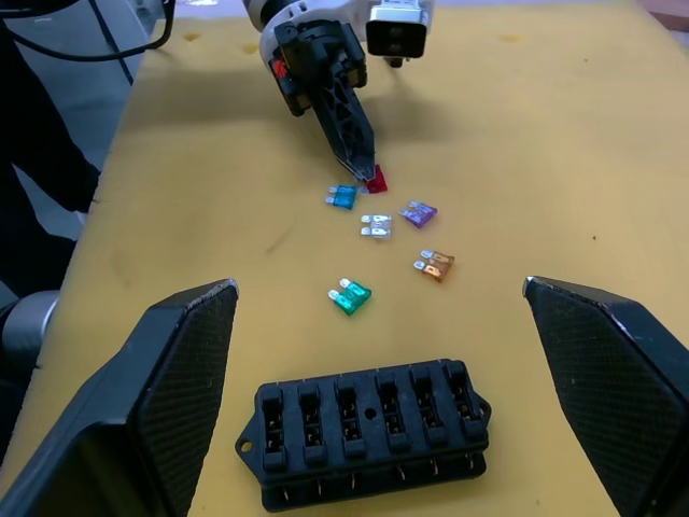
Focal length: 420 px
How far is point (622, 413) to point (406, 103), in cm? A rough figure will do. Approx. 32 cm.
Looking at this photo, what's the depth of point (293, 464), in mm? Approx. 165 mm.
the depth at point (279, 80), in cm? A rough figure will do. Approx. 29 cm.
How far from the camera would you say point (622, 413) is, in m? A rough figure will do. Approx. 0.07 m.
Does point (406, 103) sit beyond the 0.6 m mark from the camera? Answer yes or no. No.
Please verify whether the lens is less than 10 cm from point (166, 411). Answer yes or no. Yes.
